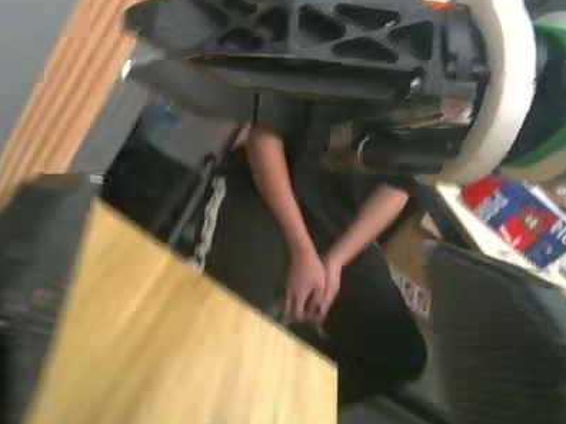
How much more depth does the spot at (363, 96) have than the spot at (449, 286)?
A. 62 mm
B. 125 mm
C. 252 mm
D. 31 mm
Answer: D.
Which is the closer of the two, the spot at (263, 84) or the spot at (150, 296)?
A. the spot at (263, 84)
B. the spot at (150, 296)
Answer: A.
depth from camera for the spot at (166, 377)
A. 418 mm
B. 668 mm
Answer: A.
